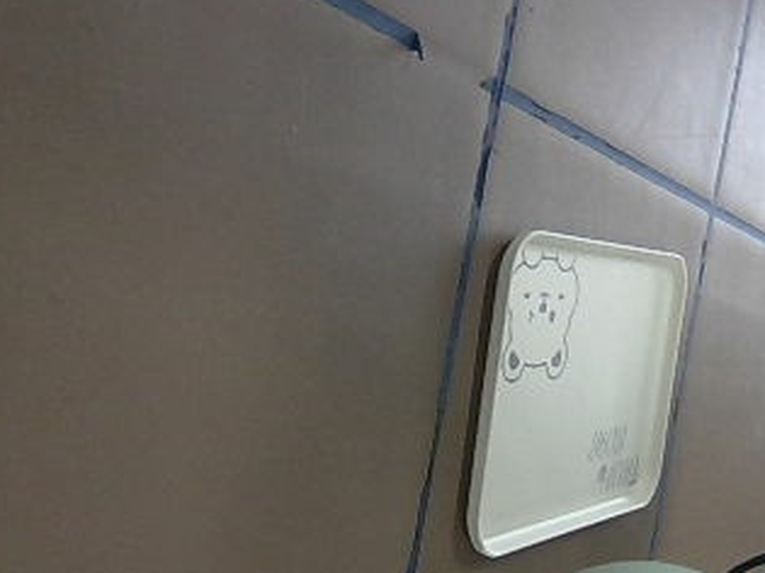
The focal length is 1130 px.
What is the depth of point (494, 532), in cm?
77.3
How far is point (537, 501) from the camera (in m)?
0.825
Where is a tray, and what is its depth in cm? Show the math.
Position in the image: (586, 311)
Opposite edges: (557, 535), (598, 241)
Size in pixels = √((598 - 557)² + (535 - 241)²) = 297 px
Actual size ≈ 22.4 cm
Distance = focal length × actual size / size in pixels = 1130 × 22.4 / 297 = 85.2 cm
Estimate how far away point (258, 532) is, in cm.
56.3
